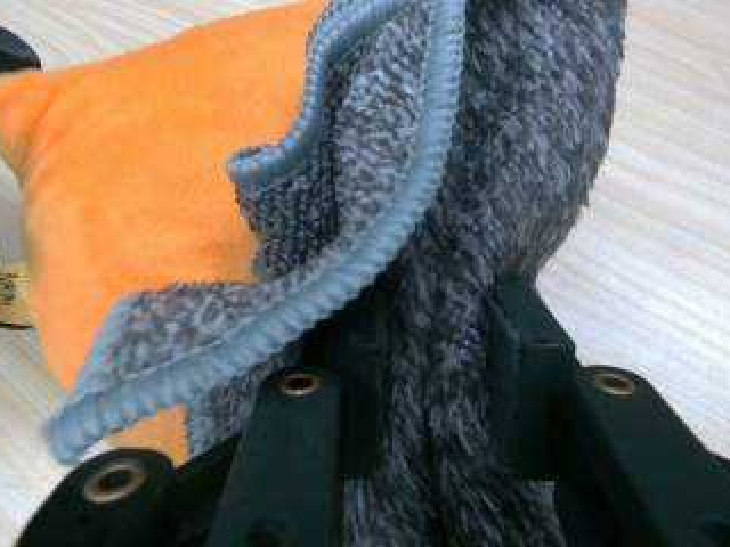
Is the camera more than 3.5cm away from point (x=359, y=288)? Answer yes or no.
=> Yes.
From the camera's point of view, which is nearer: point (x=299, y=372) or point (x=642, y=144)?
=> Point (x=299, y=372).
Is point (x=605, y=185) nearer the camera than point (x=35, y=33), or is it the reverse?
=> Point (x=605, y=185).
Along the viewing direction, how far away is point (x=240, y=347)?
=> 7.2cm.
Estimate the true distance between point (x=240, y=347) and point (x=35, y=33).
=> 29.8cm.
At what distance from the camera does point (x=395, y=397) appear?
=> 8.6cm.
